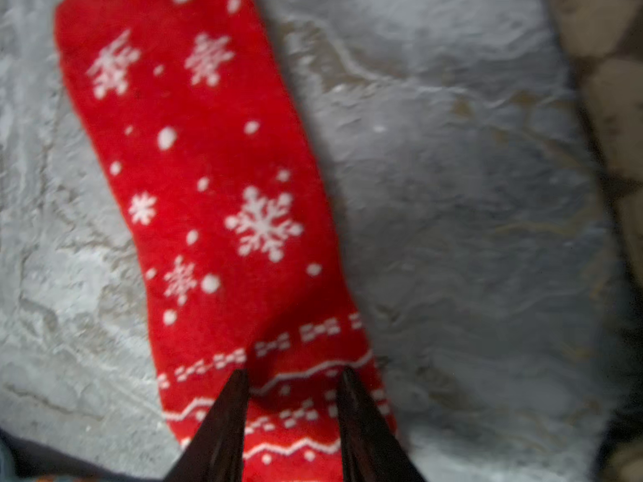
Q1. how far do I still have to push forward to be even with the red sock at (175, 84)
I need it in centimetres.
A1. 4.6 cm

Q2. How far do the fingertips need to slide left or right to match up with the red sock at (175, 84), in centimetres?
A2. 4.4 cm left

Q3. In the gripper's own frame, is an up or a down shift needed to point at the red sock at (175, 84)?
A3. up

